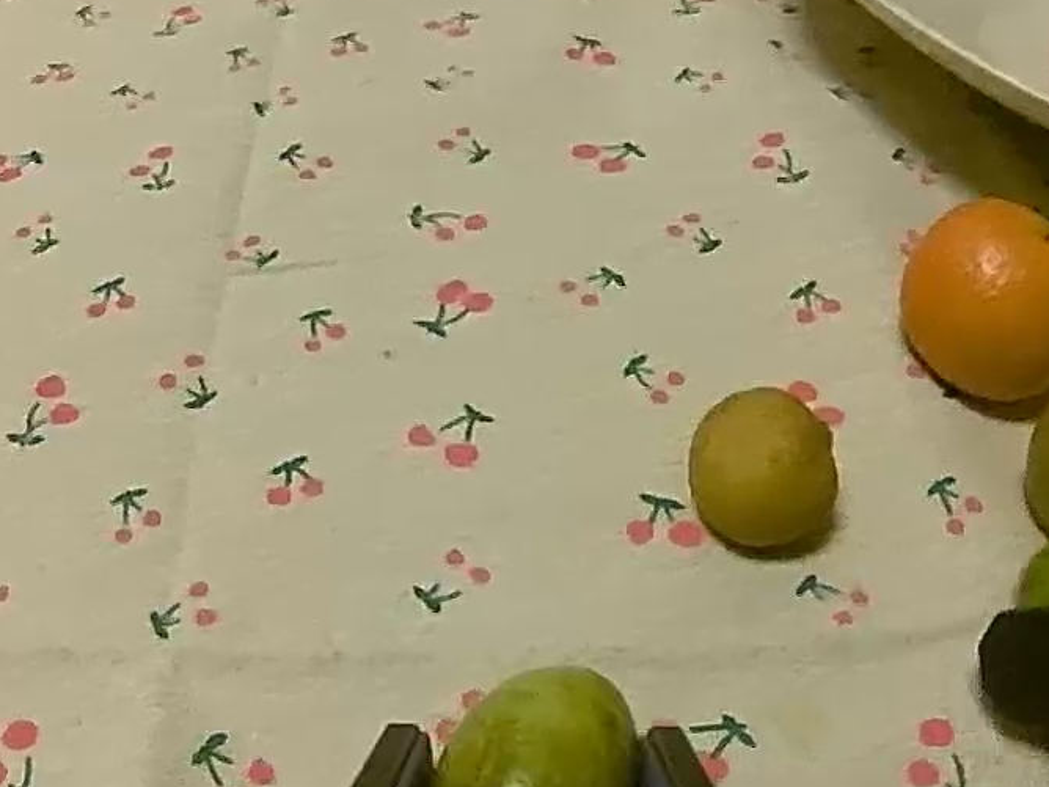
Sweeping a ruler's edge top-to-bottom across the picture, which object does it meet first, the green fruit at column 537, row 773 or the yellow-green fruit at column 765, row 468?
the yellow-green fruit
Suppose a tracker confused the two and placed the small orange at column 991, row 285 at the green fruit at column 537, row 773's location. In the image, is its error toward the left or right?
left
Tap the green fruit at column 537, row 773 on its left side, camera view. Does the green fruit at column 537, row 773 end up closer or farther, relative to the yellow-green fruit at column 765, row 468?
closer
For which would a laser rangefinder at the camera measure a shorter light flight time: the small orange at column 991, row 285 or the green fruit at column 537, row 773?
the green fruit
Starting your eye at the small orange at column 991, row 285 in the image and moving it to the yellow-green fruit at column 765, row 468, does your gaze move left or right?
left
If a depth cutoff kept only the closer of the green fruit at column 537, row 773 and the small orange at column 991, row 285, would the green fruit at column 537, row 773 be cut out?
no
